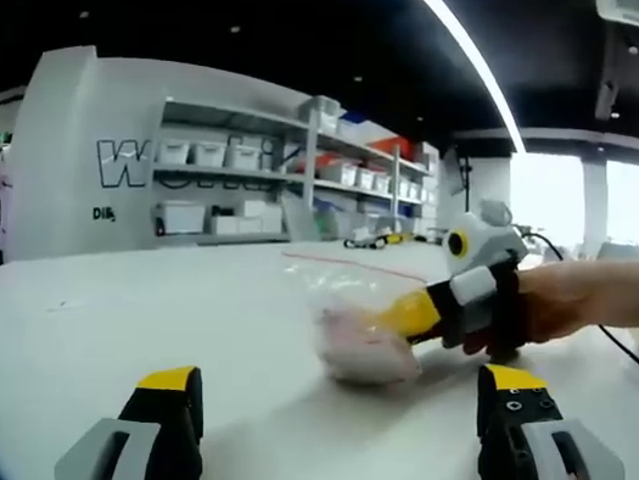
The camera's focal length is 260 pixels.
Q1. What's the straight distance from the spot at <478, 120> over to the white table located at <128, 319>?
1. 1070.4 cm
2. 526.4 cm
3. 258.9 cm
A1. 2. 526.4 cm

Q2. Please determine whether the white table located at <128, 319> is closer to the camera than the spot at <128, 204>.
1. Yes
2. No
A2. 1. Yes

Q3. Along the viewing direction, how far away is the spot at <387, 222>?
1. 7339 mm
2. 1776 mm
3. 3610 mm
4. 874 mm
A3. 3. 3610 mm

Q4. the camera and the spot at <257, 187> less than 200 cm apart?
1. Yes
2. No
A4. 2. No

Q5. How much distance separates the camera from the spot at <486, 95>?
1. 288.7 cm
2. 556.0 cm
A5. 1. 288.7 cm

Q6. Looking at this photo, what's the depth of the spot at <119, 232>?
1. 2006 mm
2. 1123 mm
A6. 1. 2006 mm

